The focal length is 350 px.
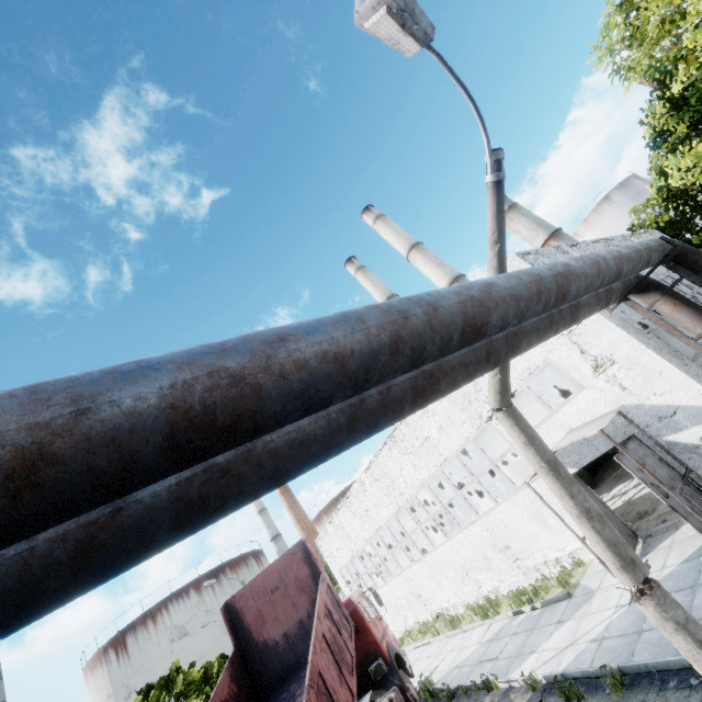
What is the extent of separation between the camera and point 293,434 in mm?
2662

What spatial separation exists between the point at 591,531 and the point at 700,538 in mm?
5540

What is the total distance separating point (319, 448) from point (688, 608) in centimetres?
863

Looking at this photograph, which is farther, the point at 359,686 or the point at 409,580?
the point at 409,580

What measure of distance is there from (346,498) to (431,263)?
24.4 meters

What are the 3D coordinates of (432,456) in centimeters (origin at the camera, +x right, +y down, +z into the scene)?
(363, 470, 1558)

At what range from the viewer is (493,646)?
11.2m

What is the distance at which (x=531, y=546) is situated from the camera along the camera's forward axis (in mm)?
12859

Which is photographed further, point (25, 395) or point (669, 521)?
point (669, 521)

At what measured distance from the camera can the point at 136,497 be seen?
205 centimetres

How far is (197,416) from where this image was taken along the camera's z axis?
156 cm

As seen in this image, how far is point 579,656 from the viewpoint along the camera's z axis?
25.2 feet

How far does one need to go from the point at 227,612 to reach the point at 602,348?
43.1ft

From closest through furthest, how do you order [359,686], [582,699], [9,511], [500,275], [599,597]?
1. [9,511]
2. [500,275]
3. [582,699]
4. [599,597]
5. [359,686]

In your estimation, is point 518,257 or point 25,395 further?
point 518,257

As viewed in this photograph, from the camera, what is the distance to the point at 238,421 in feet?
5.56

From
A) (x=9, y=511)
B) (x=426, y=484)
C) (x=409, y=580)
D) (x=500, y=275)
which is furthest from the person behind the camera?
(x=409, y=580)

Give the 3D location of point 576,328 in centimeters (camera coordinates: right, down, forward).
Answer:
(638, -64, 994)

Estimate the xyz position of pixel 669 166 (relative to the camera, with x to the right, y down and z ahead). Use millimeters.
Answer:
(9078, -5266, 10000)

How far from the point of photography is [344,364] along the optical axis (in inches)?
81.7

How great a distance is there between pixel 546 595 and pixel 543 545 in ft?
4.94

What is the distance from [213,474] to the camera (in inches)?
90.0

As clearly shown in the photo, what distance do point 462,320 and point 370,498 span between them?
19.6 metres
